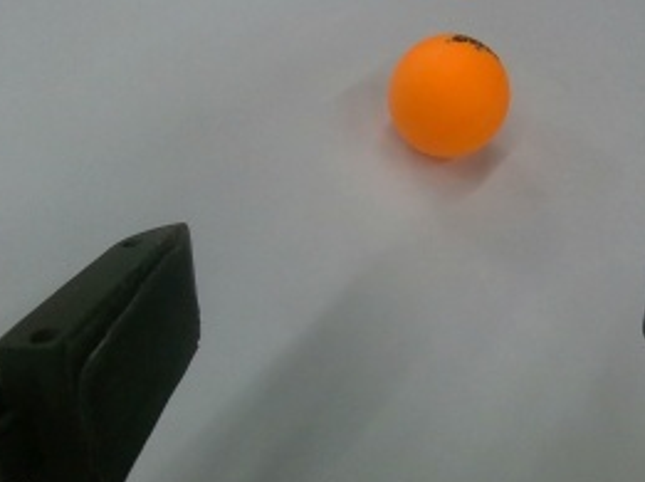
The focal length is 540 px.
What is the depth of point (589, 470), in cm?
13.9
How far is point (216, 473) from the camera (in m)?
0.128
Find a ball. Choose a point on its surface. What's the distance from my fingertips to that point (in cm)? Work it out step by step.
Where the fingertips would meet: at (414, 250), depth ≈ 11.4 cm
Ball: at (451, 95), depth ≈ 16.3 cm
Ahead = object depth − fingertip depth = 16.3 − 11.4 = 4.9 cm
Right of the fingertips ≈ 1.5 cm
Down from the fingertips ≈ -4.4 cm
Total distance = √(ahead² + right² + down²) = √(4.9² + 1.5² + (-4.4)²) = 6.8 cm
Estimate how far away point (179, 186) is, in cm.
17.0
